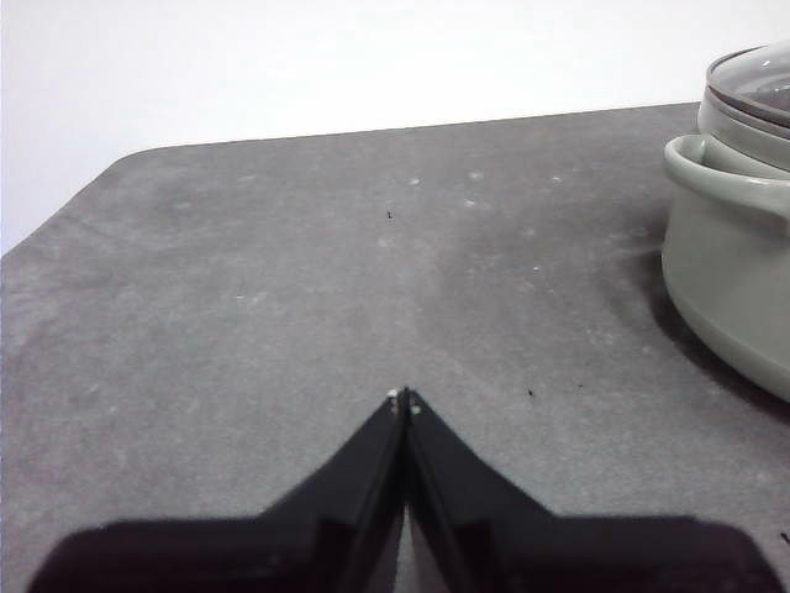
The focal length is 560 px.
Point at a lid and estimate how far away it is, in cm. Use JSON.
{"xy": [749, 79], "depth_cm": 31.9}
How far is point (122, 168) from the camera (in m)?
0.696
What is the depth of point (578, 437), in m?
0.278
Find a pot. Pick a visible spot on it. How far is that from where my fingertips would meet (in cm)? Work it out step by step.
Where the fingertips would meet: pixel (403, 410), depth ~ 13.3 cm
Pot: pixel (725, 256), depth ~ 26.9 cm
Ahead = object depth - fingertip depth = 26.9 - 13.3 = 13.6 cm
Right of the fingertips ~ 15.3 cm
Down from the fingertips ~ -4.6 cm
Distance = sqrt(ahead**2 + right**2 + down**2) = sqrt(13.6**2 + 15.3**2 + (-4.6)**2) = 21.0 cm
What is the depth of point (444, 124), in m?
0.759
